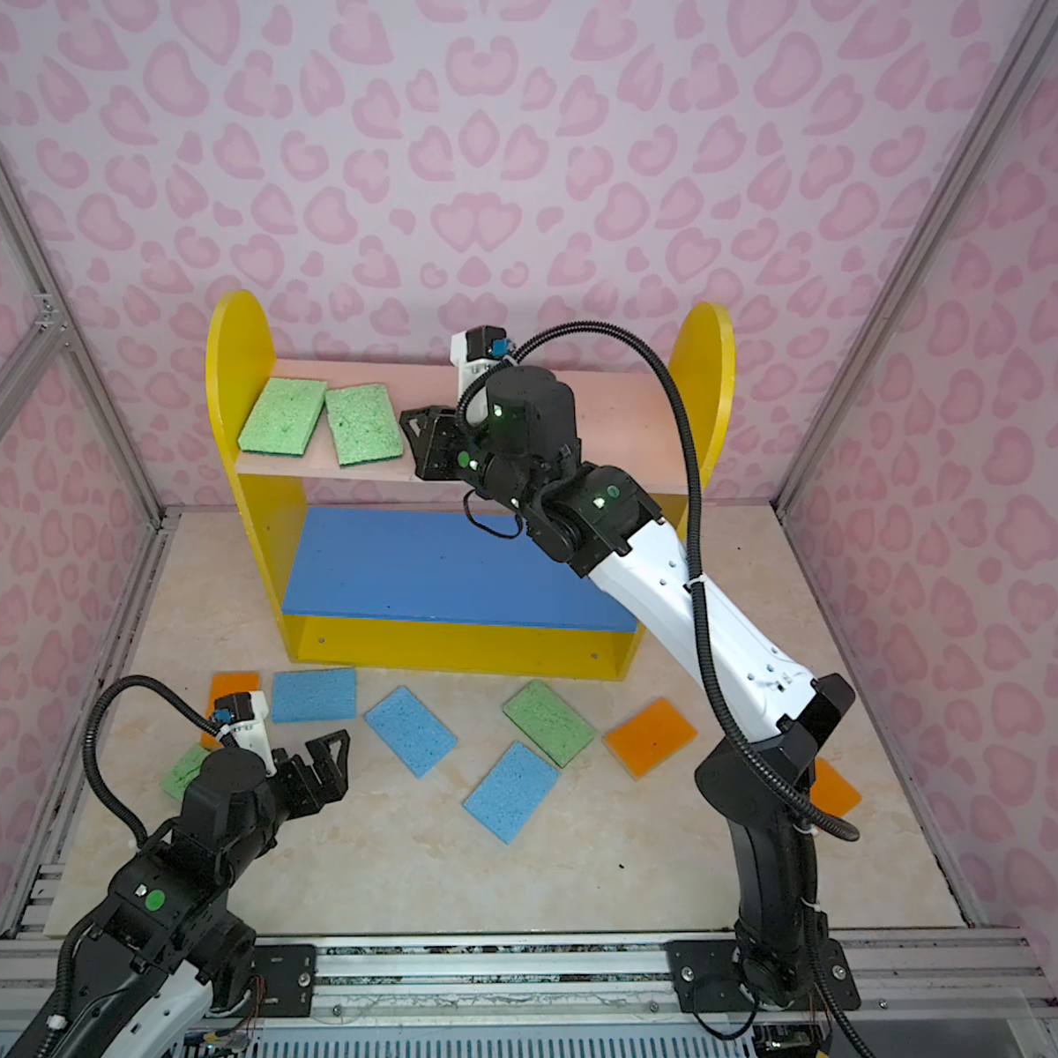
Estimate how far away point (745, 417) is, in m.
1.13
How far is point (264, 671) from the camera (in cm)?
100.0
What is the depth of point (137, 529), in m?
1.24
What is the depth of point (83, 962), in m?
0.51
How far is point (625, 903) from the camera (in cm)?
81.0
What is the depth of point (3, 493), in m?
0.87
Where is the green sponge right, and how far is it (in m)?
(535, 708), 0.948 m
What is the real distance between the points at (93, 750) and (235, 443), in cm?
33.6
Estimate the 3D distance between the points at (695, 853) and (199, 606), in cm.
82.6
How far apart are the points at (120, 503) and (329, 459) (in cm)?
63.9
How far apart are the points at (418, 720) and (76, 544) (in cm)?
60.0
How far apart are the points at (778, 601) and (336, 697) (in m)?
0.74
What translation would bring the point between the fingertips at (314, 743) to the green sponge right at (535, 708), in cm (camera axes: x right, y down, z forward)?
28.8, -0.5, 16.6
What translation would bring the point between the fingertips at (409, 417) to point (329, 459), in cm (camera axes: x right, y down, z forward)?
-8.7, 4.5, 0.2
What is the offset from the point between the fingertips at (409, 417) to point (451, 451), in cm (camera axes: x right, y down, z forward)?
4.3, 5.2, -8.8
